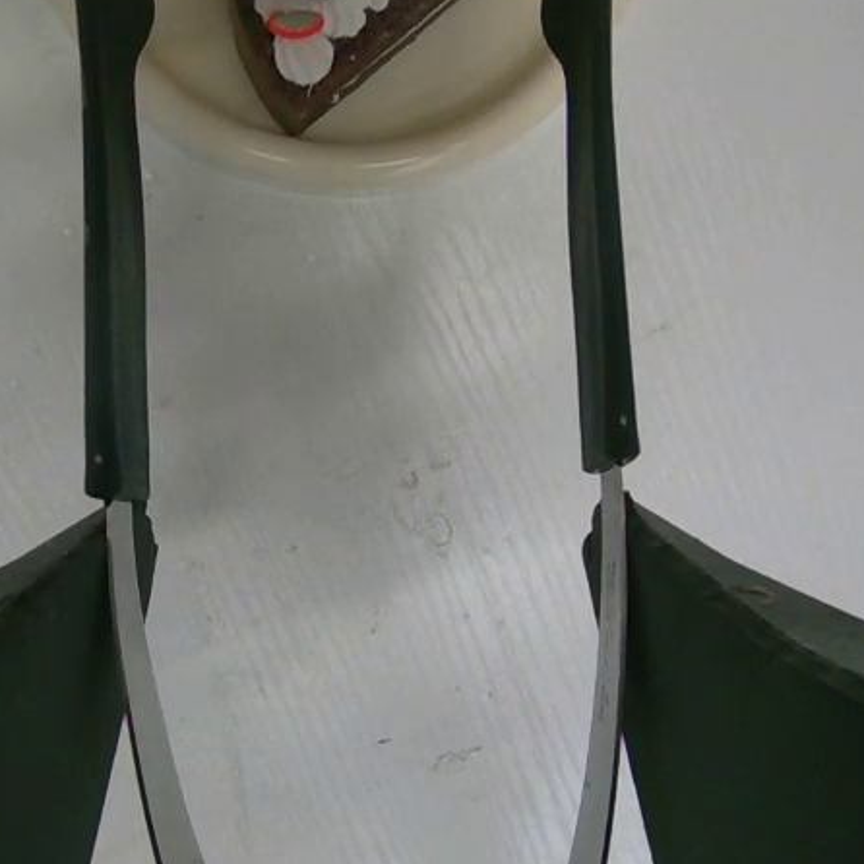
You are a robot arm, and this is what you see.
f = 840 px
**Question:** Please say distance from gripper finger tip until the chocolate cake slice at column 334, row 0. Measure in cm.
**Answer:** 11.9

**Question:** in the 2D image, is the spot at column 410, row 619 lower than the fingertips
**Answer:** yes

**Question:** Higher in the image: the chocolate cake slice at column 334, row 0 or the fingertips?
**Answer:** the chocolate cake slice at column 334, row 0

